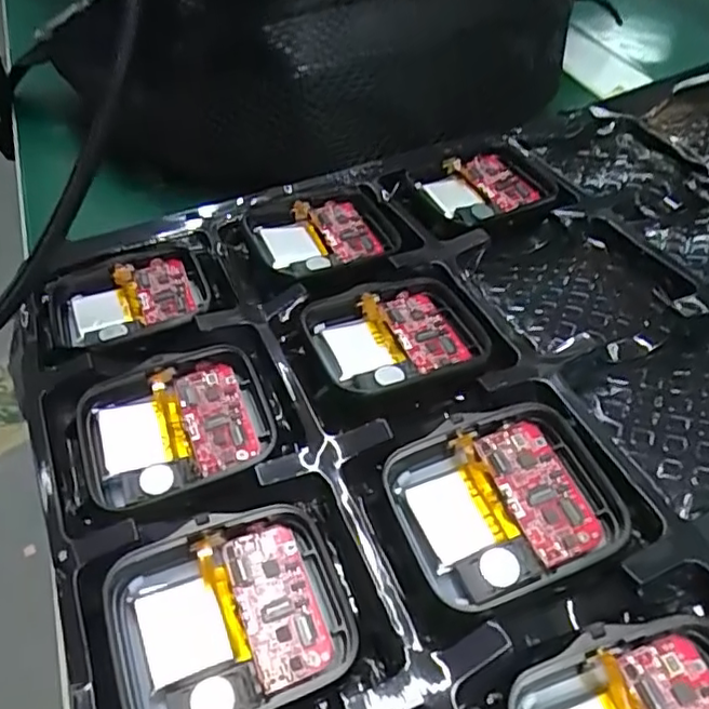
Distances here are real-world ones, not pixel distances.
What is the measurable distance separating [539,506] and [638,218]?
12.1cm

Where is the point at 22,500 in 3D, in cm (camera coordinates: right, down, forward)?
(-46.2, 20.4, 90.8)

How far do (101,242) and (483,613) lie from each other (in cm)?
15.0

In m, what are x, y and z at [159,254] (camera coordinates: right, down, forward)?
(-0.058, -0.030, 0.193)

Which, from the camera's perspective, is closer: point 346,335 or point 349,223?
point 346,335

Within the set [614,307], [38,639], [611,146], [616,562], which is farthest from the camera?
[38,639]

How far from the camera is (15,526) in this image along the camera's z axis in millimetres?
891

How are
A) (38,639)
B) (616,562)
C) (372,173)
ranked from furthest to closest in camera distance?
(38,639), (372,173), (616,562)

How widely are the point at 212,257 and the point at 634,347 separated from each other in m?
0.122

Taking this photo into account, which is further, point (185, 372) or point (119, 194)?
point (119, 194)

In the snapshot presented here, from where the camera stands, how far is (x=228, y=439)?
0.496ft

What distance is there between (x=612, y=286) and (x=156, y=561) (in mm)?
142

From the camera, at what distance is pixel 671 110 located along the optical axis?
257mm

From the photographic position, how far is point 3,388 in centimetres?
103.4

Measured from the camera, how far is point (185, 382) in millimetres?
161

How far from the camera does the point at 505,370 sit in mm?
158

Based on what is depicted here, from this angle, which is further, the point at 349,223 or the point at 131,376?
the point at 349,223

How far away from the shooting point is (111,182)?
282 millimetres

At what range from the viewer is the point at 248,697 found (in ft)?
0.375

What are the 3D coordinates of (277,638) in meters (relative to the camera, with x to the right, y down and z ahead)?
(-0.014, 0.053, 0.122)

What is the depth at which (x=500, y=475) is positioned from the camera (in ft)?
0.447
